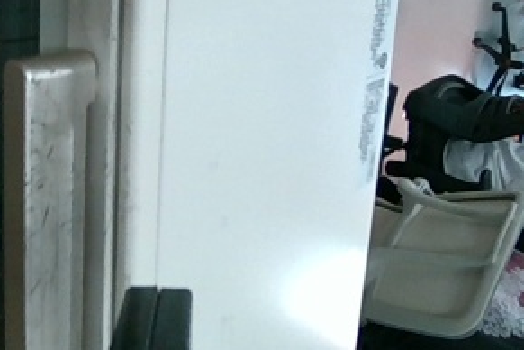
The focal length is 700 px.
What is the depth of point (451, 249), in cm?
146.9
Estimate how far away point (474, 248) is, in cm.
142.6
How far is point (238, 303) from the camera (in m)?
0.282
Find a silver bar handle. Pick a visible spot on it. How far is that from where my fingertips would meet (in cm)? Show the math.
Where the fingertips would meet: pixel (167, 316), depth ≈ 15.5 cm
Silver bar handle: pixel (45, 204), depth ≈ 20.8 cm
Ahead = object depth - fingertip depth = 20.8 - 15.5 = 5.3 cm
Right of the fingertips ≈ -4.0 cm
Down from the fingertips ≈ -1.5 cm
Straight-line distance = √(ahead² + right² + down²) = √(5.3² + (-4.0)² + (-1.5)²) = 6.8 cm
